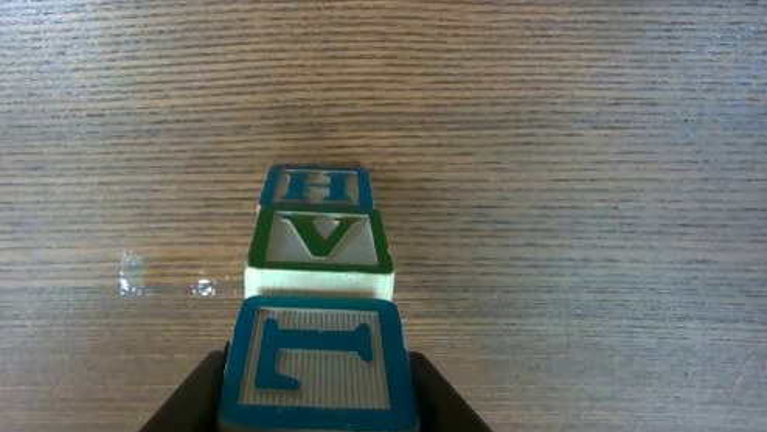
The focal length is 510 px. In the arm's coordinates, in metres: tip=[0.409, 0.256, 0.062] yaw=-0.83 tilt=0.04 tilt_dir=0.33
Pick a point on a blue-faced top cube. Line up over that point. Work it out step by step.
Blue-faced top cube: at (300, 185)
Where the gripper would land: (315, 215)
Gap right in the picture ≈ -0.004 m
Gap up in the picture ≈ 0.017 m
Picture right, in the arm's axes = (cos(yaw), sin(yaw)) = (cos(-0.83), sin(-0.83)) = (0.675, -0.738)
Picture up, in the arm's axes = (-sin(yaw), cos(yaw)) = (0.738, 0.675)
Move = gap right * picture right + gap up * picture up = -0.004 * (0.675, -0.738) + 0.017 * (0.738, 0.675) = (0.010, 0.014) m
Goal = tip + move = (0.409, 0.256) + (0.010, 0.014) = (0.419, 0.270) m
Distance to move = sqrt(0.010^2 + 0.014^2) = 0.017 m
Lined up already (within 0.02 m)? 0.017 < 0.02, so yes
